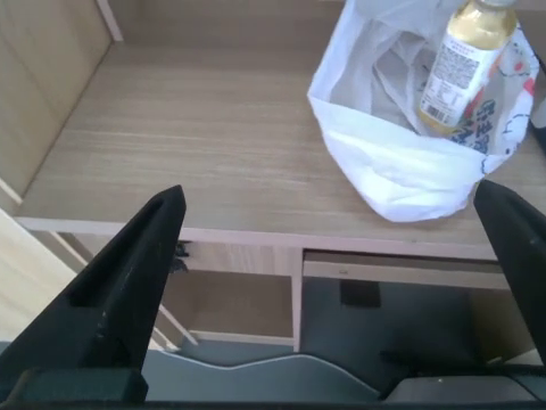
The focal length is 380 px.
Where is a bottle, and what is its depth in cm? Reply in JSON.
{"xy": [481, 26], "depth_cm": 37.5}
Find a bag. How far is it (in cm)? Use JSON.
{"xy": [413, 172], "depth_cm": 37.6}
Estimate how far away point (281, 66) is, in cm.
55.6
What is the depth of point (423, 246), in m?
0.40
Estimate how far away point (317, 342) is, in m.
1.02
